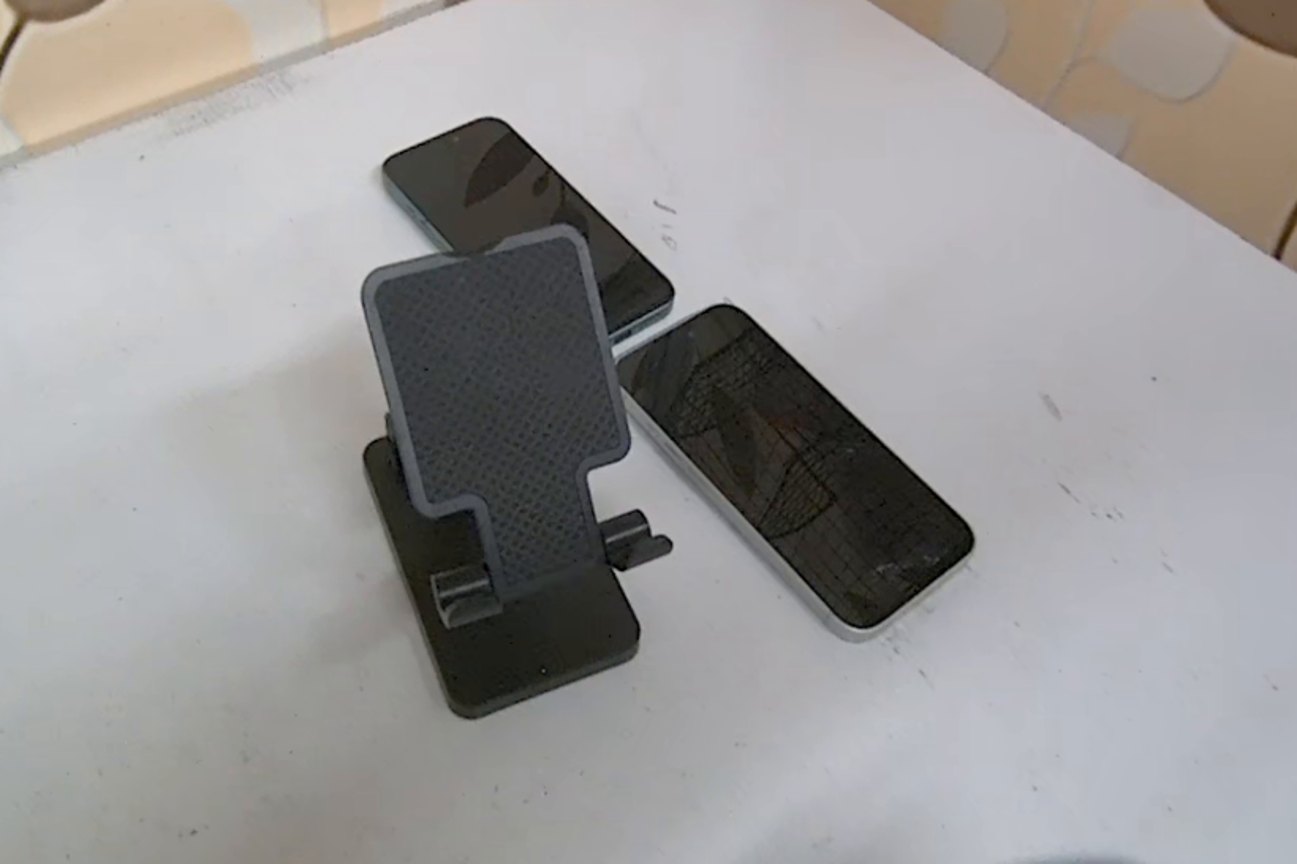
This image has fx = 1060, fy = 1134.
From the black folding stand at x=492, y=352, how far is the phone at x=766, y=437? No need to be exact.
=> 0.15 meters
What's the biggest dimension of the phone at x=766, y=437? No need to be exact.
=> 0.14 meters
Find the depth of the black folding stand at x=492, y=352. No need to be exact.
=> 0.30 meters
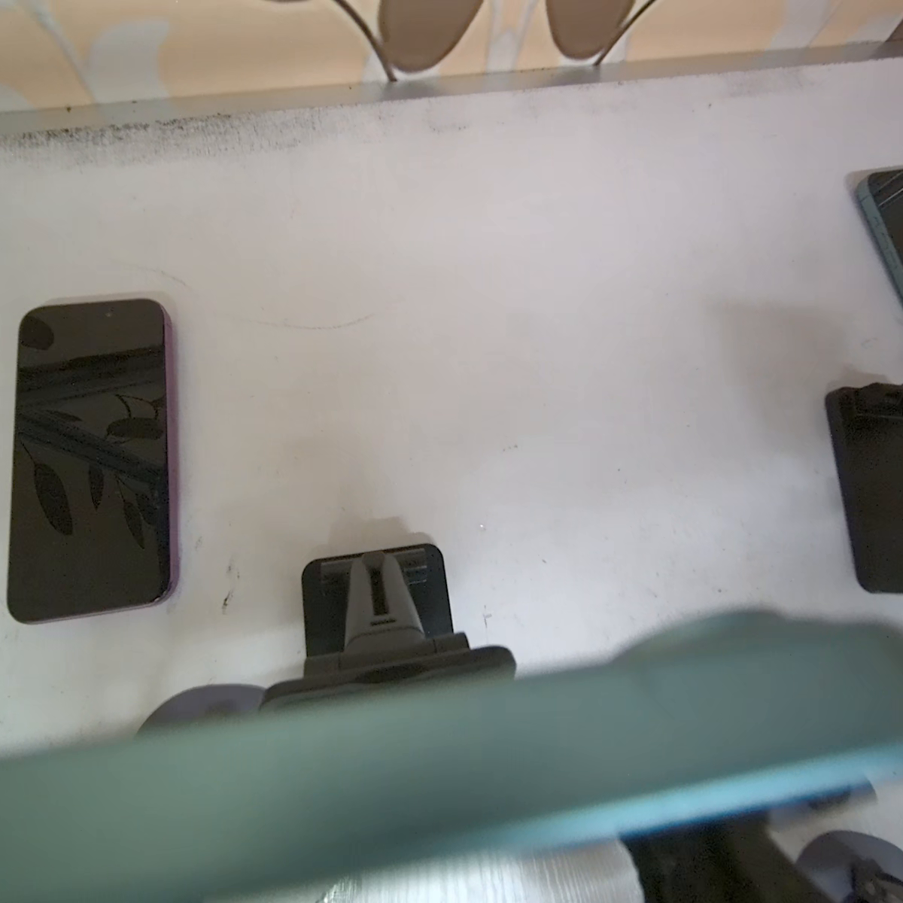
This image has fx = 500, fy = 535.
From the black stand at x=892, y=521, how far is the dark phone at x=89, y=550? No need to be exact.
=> 0.43 meters
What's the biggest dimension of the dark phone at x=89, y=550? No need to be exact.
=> 0.15 meters
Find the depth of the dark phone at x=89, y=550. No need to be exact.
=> 0.23 meters
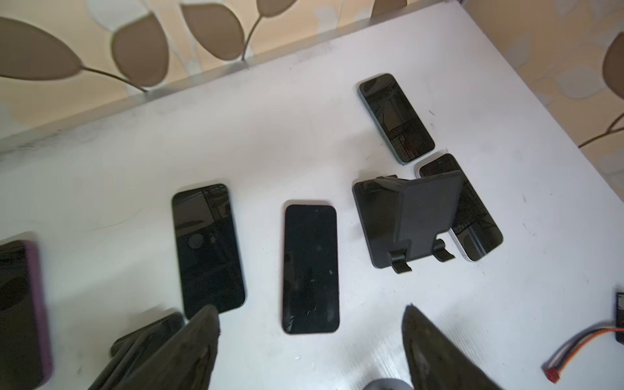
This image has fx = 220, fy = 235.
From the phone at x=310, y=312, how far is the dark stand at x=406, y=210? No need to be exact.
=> 0.16 meters
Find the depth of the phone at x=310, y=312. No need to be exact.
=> 0.27 meters
